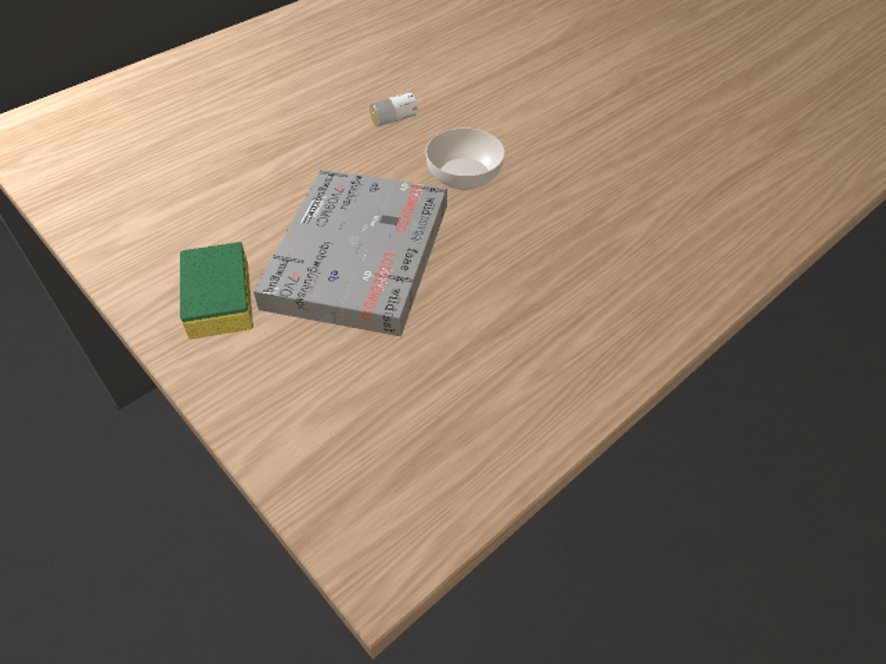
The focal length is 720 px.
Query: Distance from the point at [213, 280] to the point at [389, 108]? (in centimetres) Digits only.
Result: 37.9
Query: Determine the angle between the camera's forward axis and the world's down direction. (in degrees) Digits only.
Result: 40
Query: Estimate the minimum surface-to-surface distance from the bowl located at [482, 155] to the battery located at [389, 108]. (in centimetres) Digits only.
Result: 9.3
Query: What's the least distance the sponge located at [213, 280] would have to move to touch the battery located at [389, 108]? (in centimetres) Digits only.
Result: 29.8
